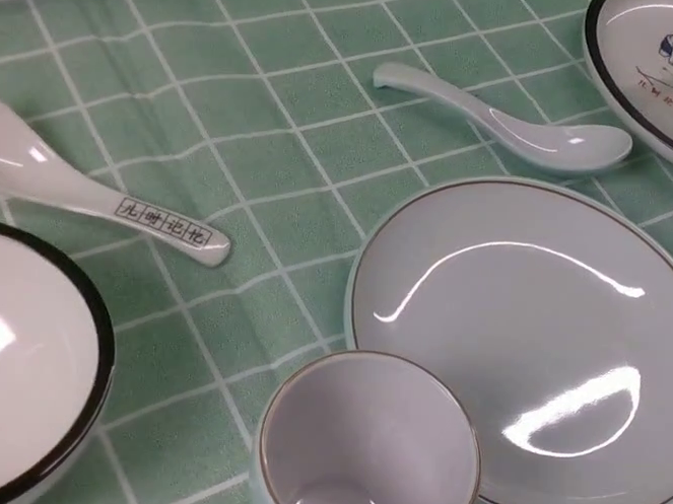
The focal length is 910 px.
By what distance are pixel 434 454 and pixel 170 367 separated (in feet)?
0.394

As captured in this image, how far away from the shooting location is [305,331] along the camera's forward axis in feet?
1.311

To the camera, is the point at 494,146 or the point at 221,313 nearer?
the point at 221,313

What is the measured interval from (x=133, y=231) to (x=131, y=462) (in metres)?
0.108

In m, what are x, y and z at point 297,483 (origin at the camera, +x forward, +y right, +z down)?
(0.345, -0.014, 0.086)

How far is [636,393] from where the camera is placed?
1.332 feet

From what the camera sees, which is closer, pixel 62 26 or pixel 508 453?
pixel 508 453

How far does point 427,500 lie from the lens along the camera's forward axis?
1.048ft

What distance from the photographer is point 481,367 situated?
40.2 cm

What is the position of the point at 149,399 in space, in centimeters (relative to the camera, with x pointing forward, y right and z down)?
(37.1, -7.2, 5.8)

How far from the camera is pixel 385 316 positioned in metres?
0.402

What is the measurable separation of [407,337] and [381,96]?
6.23 inches

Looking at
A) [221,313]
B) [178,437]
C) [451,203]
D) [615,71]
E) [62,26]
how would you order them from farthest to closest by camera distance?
1. [615,71]
2. [62,26]
3. [451,203]
4. [221,313]
5. [178,437]

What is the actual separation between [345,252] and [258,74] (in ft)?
0.388

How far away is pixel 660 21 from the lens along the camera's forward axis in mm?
580

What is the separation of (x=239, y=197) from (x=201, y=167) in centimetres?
2.3

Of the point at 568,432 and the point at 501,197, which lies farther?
the point at 501,197

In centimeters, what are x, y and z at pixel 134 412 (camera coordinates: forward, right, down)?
(36.6, -7.7, 6.2)

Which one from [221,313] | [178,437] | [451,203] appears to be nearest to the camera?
[178,437]

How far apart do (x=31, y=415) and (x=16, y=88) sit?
18.7 centimetres

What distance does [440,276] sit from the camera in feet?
1.402

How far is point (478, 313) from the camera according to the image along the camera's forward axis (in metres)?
0.420

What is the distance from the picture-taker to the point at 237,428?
0.370m
